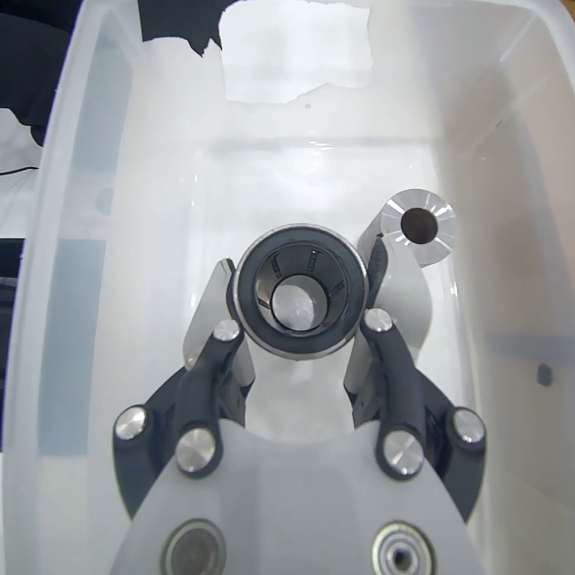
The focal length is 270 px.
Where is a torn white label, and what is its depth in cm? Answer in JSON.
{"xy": [281, 47], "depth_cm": 12.4}
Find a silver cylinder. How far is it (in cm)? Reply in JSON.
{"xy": [418, 217], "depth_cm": 13.0}
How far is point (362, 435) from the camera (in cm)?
6.1
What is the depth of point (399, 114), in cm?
16.9
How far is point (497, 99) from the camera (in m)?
0.133
